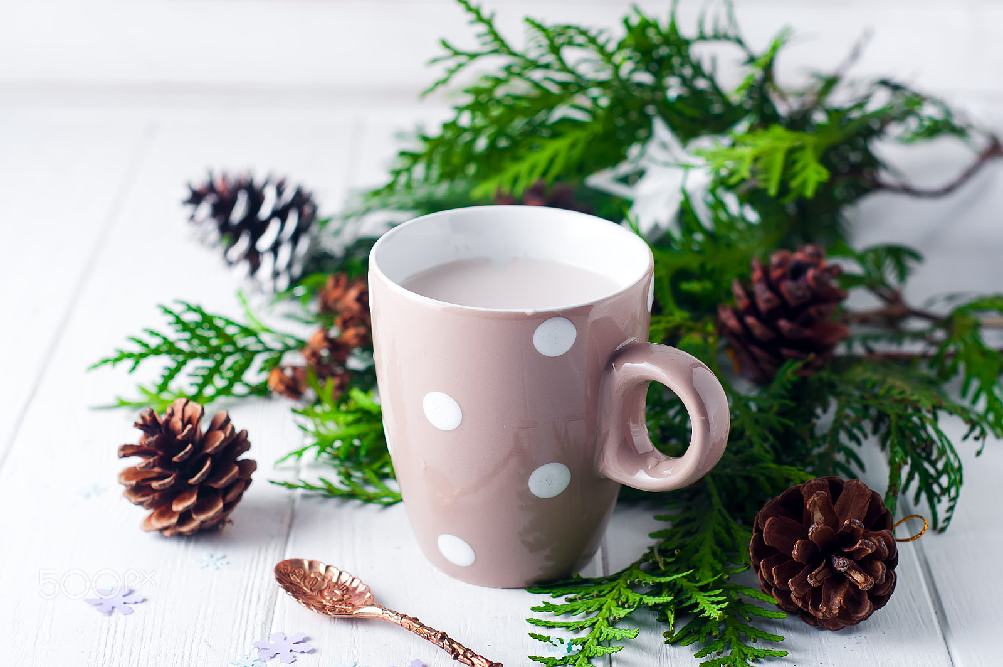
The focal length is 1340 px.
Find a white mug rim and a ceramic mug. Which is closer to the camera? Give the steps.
White mug rim: at (521, 210), depth ≈ 43.0 cm
Ceramic mug: at (526, 396), depth ≈ 37.7 cm
Compare the depths: 37.7 < 43.0
Closer: ceramic mug
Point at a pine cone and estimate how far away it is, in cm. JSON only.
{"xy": [825, 551], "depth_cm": 39.3}
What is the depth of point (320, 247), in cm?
59.9
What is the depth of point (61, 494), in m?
0.456
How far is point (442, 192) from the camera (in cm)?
60.8
